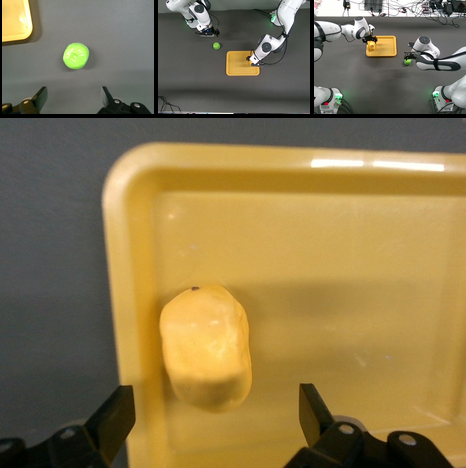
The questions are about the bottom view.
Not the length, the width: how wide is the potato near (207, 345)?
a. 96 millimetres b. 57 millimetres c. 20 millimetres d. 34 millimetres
b
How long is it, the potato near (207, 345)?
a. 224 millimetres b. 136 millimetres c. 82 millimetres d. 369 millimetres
c
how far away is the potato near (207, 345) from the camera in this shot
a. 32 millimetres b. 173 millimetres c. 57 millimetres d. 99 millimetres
b
